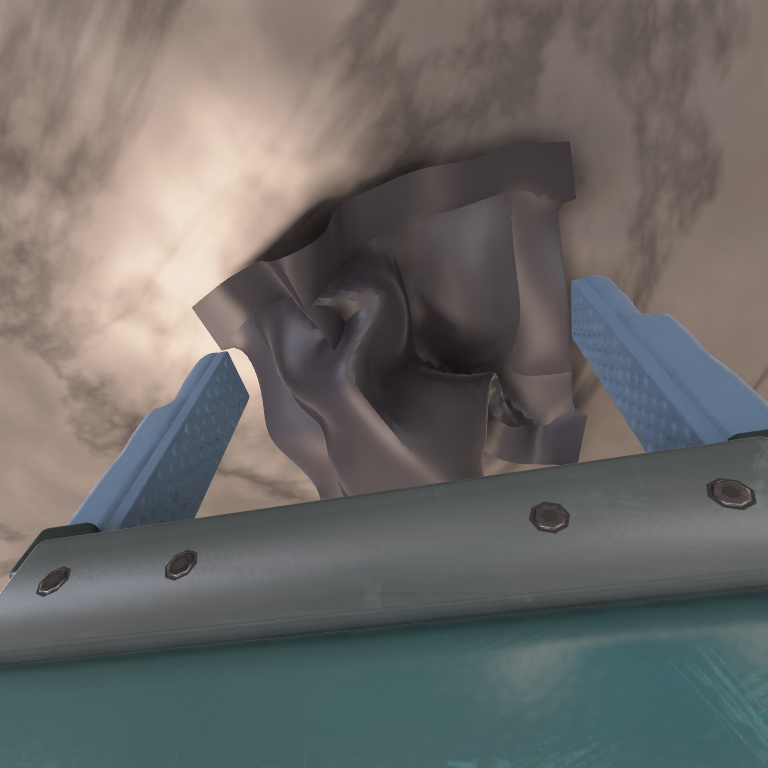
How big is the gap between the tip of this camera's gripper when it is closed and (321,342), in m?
0.026

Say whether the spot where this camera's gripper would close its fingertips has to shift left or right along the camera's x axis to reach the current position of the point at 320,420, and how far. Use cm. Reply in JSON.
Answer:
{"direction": "left", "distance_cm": 2.8}

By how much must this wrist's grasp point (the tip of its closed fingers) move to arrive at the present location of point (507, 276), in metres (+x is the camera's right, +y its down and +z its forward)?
(0.041, -0.026, 0.015)

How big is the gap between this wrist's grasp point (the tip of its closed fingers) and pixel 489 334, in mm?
43

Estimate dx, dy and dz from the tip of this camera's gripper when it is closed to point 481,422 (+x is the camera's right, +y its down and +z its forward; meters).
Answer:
(0.030, 0.027, 0.011)

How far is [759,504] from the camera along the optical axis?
52mm

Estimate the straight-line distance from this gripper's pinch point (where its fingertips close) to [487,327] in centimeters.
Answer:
4.1

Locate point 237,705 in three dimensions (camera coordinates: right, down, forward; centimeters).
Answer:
(-1.5, 3.3, 4.7)

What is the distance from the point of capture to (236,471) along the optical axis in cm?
23.6

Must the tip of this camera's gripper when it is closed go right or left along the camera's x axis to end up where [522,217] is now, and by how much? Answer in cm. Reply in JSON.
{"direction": "right", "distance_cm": 4.3}

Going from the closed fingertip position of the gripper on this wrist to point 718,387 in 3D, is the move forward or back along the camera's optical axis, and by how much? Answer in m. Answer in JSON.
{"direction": "back", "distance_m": 0.066}

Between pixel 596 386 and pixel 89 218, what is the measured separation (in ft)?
0.689

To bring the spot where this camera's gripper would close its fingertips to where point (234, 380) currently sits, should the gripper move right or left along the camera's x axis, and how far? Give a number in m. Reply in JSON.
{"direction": "left", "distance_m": 0.054}

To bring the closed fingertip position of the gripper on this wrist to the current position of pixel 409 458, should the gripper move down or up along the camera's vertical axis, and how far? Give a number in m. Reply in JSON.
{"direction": "down", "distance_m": 0.037}

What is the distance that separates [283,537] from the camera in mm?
65

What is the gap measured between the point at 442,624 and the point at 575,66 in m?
0.157

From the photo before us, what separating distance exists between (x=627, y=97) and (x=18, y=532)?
358mm

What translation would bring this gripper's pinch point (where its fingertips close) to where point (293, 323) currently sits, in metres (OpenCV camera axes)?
(-0.035, -0.008, 0.008)

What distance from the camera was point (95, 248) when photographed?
0.172 meters

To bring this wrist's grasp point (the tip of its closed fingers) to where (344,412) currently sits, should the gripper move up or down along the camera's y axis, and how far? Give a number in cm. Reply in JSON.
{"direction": "down", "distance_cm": 2.2}
